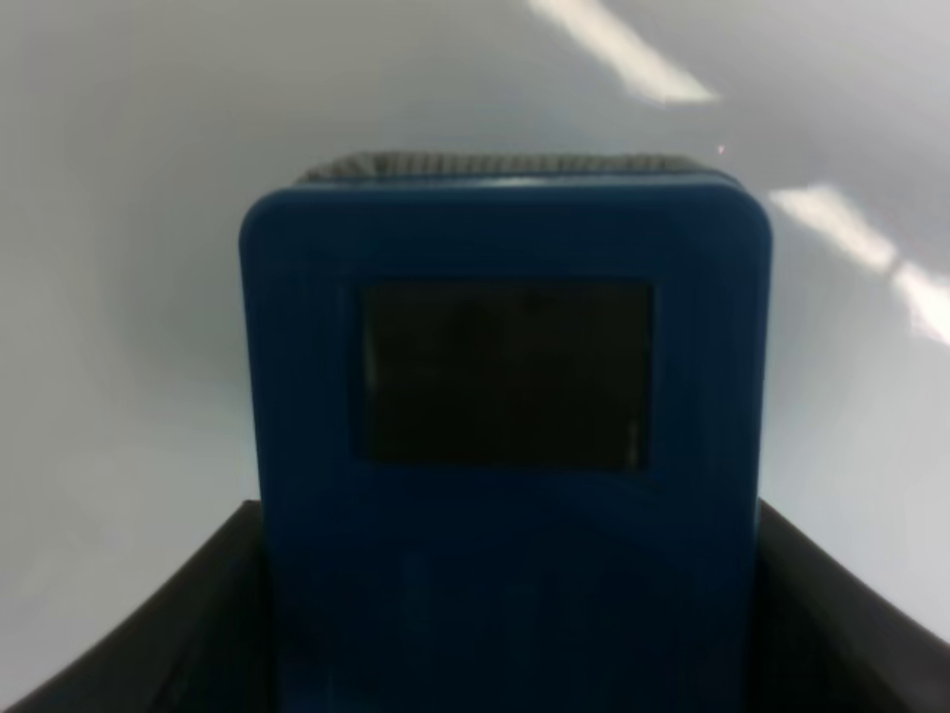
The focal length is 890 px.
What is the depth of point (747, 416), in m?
0.101
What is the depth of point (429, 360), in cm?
10.1
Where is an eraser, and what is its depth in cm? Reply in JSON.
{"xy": [505, 447], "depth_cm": 10.2}
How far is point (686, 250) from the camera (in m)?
0.097
